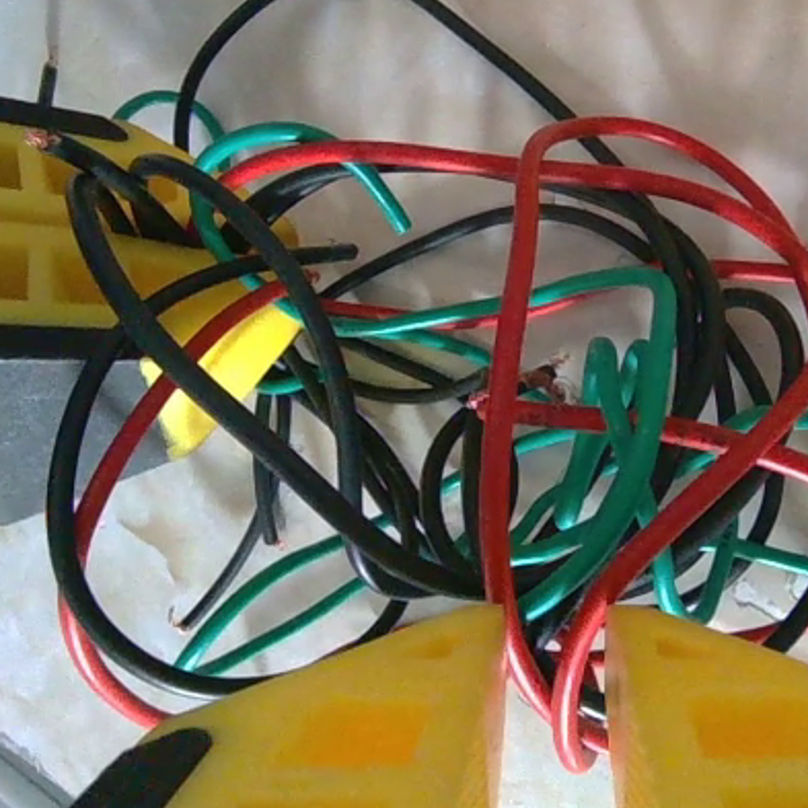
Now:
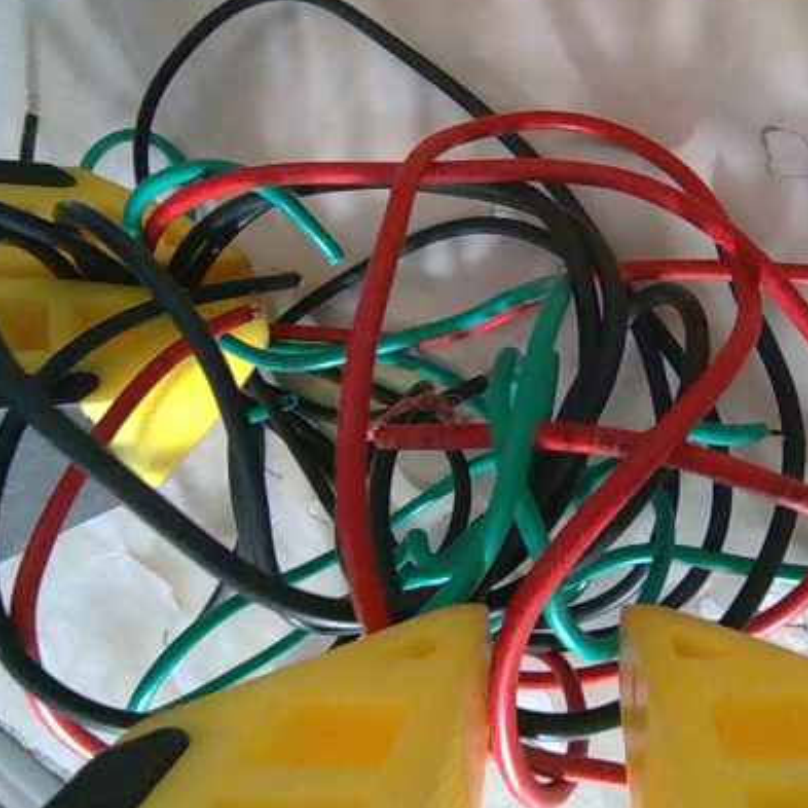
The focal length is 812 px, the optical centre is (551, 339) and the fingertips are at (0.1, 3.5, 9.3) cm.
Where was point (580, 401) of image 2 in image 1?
[681, 398]
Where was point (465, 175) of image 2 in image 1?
[569, 175]
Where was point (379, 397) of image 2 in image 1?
[424, 376]
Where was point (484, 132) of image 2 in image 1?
[574, 133]
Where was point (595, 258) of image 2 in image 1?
[690, 261]
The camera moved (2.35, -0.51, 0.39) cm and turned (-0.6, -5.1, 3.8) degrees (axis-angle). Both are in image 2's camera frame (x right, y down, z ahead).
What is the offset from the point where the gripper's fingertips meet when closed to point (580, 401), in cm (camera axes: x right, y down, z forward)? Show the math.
Same point in image 1: (681, 398)
Lens distortion: small
Without the rotation = (681, 398) rotated by (0.6, 5.1, -3.8) degrees = (760, 379)
Parallax in x = 760 - 580 = 180 px
Pixels from centre = 760 - 551 = 209 px
Depth = (focal length × move right - pixels from centre × move ahead) / parallax = (812 × 2.35 - 209 × 0.39) / 180 = (1908.2 - 81.51) / 180 = 1826.69 / 180 = 10.1 cm
Right of the camera = (x - centre x) × depth / focal length = (580 - 551) × 10.1 / 812 = 0.4 cm
Down from the camera = (y - centre y) × depth / focal length = (401 - 339) × 10.1 / 812 = 0.8 cm
Offset = (right, down, depth) - fingertips = (0.4, 0.8, 10.1) - (0.1, 3.5, 9.3) = (0.3, -2.7, 0.8) cm
If I closed now, would that point be between the fingertips? no
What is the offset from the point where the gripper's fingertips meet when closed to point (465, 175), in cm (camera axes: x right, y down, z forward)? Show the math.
Same point in image 1: (569, 175)
Lens distortion: small
Without the rotation = (569, 175) rotated by (0.6, 5.1, -3.8) degrees = (630, 162)
Parallax in x = 630 - 465 = 165 px
Pixels from centre = 630 - 551 = 79 px
Depth = (focal length × move right - pixels from centre × move ahead) / parallax = (812 × 2.35 - 79 × 0.39) / 165 = (1908.2 - 30.81) / 165 = 1877.39 / 165 = 11.4 cm
Right of the camera = (x - centre x) × depth / focal length = (465 - 551) × 11.4 / 812 = -1.2 cm
Down from the camera = (y - centre y) × depth / focal length = (175 - 339) × 11.4 / 812 = -2.3 cm
Offset = (right, down, depth) - fingertips = (-1.2, -2.3, 11.4) - (0.1, 3.5, 9.3) = (-1.3, -5.8, 2.1) cm
If I closed now, would that point be between the fingertips? no
